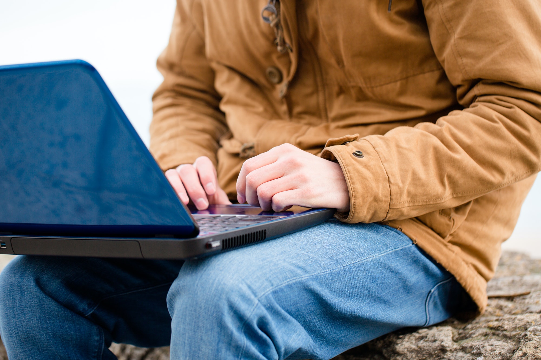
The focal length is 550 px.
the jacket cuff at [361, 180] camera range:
76.3 cm
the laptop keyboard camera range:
75.3 cm
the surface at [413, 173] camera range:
78.5 cm
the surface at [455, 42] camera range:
83.8 cm
